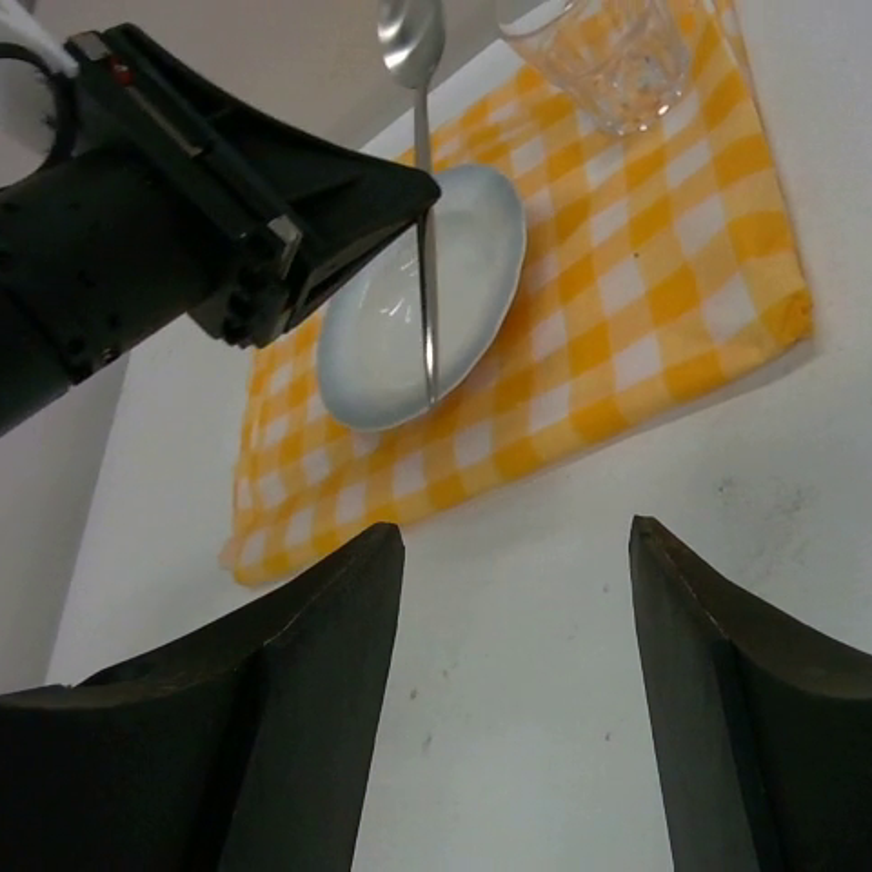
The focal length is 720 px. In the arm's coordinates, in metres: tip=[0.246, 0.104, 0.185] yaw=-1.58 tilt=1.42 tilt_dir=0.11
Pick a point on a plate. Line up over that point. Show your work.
Plate: pixel (373, 382)
Spot straight below the gripper: (811, 662)
Error right in the picture: about -0.226 m
Error up in the picture: about 0.197 m
Picture right, in the arm's axes = (cos(yaw), sin(yaw)) = (cos(-1.58), sin(-1.58)) = (-0.009, -1.000)
Picture up, in the arm's axes = (-sin(yaw), cos(yaw)) = (1.000, -0.009)
Move = error right * picture right + error up * picture up = -0.226 * (-0.009, -1.000) + 0.197 * (1.000, -0.009) = (0.199, 0.224) m
New position = tip + move = (0.246, 0.104) + (0.199, 0.224) = (0.445, 0.328) m
Length of the move = sqrt(0.199^2 + 0.224^2) = 0.300 m
Lined up before the move (within 0.02 m)? 0.300 >= 0.02, so no
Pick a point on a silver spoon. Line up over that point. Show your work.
Silver spoon: pixel (413, 37)
Spot straight below the gripper: (811, 662)
Error right in the picture: about -0.071 m
Error up in the picture: about 0.259 m
Picture right, in the arm's axes = (cos(yaw), sin(yaw)) = (cos(-1.58), sin(-1.58)) = (-0.009, -1.000)
Picture up, in the arm's axes = (-sin(yaw), cos(yaw)) = (1.000, -0.009)
Move = error right * picture right + error up * picture up = -0.071 * (-0.009, -1.000) + 0.259 * (1.000, -0.009) = (0.260, 0.069) m
New position = tip + move = (0.246, 0.104) + (0.260, 0.069) = (0.506, 0.173) m
Length of the move = sqrt(0.260^2 + 0.069^2) = 0.269 m
Lined up before the move (within 0.02 m)? 0.269 >= 0.02, so no
